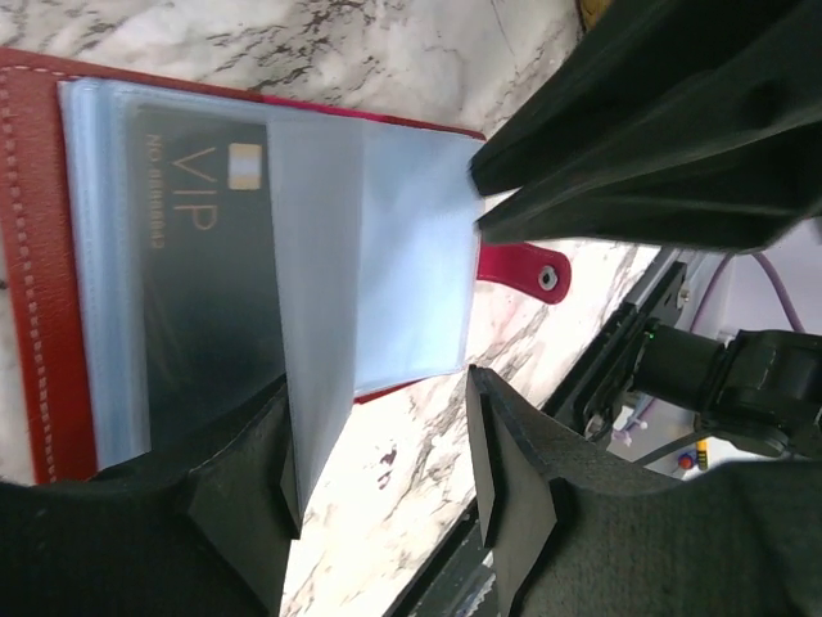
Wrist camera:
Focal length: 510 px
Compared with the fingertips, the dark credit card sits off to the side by 4.4 centimeters left.
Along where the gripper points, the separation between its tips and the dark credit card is 1.9 centimeters.
